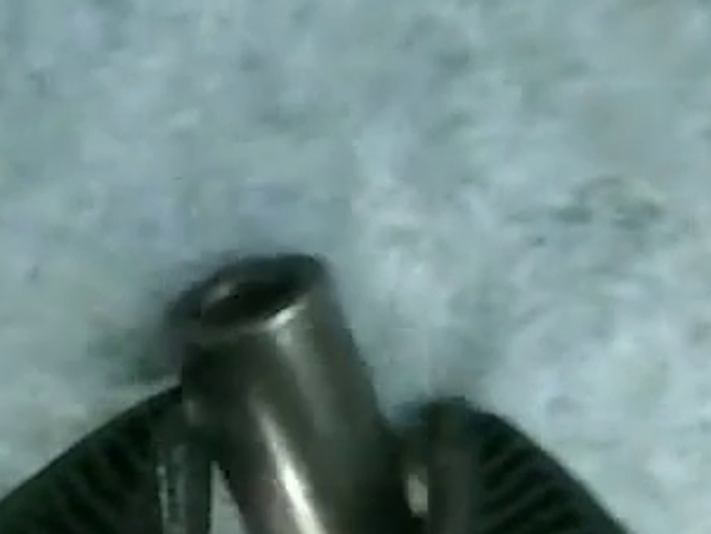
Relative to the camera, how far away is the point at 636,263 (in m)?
0.110

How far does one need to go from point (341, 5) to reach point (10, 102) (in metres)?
0.033

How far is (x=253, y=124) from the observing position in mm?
102

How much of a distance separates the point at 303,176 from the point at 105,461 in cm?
3.4

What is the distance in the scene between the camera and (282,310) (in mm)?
100

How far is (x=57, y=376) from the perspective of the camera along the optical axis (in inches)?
4.41

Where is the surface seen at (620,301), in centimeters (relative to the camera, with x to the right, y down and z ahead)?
(2.7, 0.3, 11.2)

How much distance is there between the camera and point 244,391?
0.331ft

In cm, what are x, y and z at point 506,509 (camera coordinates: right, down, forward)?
(1.4, 2.2, 10.1)

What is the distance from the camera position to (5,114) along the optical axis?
0.329ft

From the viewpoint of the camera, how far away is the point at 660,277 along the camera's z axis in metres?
0.111

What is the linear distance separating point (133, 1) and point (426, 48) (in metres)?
0.028

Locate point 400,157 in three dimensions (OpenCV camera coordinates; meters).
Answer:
(0.004, -0.011, 0.104)

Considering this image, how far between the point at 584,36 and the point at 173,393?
54 mm

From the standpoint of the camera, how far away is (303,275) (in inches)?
4.10

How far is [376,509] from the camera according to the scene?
4.25 inches

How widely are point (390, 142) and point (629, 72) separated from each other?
24 millimetres
